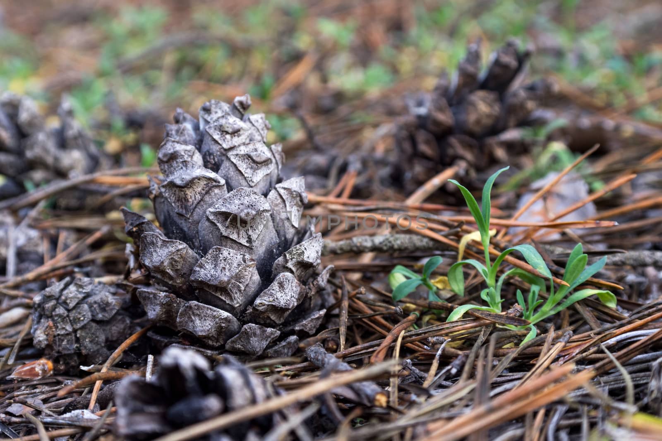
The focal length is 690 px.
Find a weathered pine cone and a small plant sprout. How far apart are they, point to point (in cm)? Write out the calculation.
Weathered pine cone: pixel (229, 237), depth ≈ 14.1 cm
Small plant sprout: pixel (488, 267), depth ≈ 15.0 cm
Difference in the image plane ≈ 5.5 cm
Depth difference = 15.0 − 14.1 = 0.9 cm
Total distance = √(difference in the image plane² + depth difference²) = √(5.5² + 0.9²) = 5.6 cm
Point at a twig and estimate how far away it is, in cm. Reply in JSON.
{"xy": [342, 366], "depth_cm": 13.3}
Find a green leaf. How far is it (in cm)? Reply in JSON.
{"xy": [584, 295], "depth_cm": 14.4}
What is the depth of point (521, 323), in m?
0.143
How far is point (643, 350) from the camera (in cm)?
13.9
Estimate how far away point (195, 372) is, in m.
0.114
